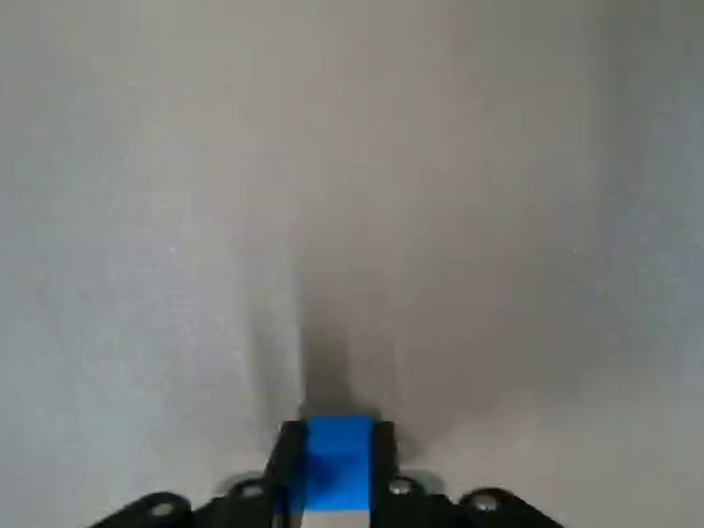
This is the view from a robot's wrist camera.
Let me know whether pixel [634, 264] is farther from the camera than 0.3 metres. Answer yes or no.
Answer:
no
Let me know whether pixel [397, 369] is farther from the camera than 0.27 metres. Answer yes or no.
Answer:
no
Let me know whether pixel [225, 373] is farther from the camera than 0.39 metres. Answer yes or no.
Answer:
no
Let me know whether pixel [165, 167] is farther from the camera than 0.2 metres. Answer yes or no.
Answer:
no
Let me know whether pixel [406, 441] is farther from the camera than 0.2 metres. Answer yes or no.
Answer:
no
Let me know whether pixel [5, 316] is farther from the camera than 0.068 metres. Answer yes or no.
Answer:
yes
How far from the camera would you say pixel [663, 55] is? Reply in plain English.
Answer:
Approximately 0.137 metres.
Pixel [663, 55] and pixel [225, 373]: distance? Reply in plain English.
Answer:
0.160 metres
